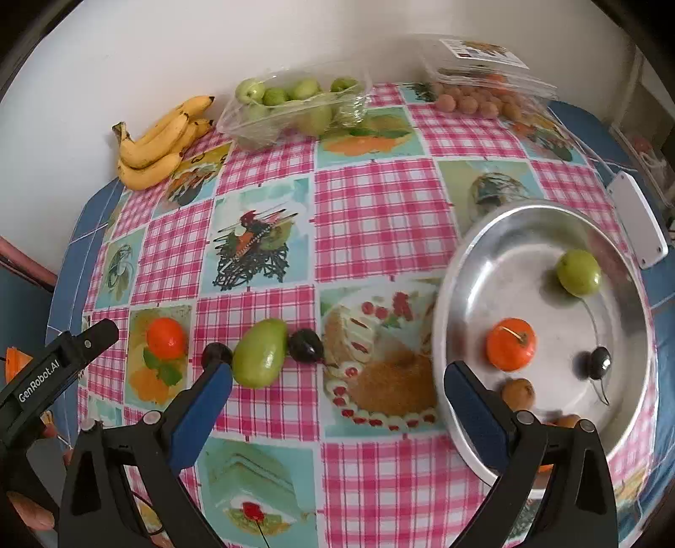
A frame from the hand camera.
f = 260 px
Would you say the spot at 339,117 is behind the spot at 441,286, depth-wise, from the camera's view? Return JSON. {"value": true}
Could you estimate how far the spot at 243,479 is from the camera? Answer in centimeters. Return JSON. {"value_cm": 16.5}
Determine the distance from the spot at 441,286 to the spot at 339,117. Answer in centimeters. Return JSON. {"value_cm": 21.2}
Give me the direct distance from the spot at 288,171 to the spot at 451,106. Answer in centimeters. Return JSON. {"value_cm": 22.8}
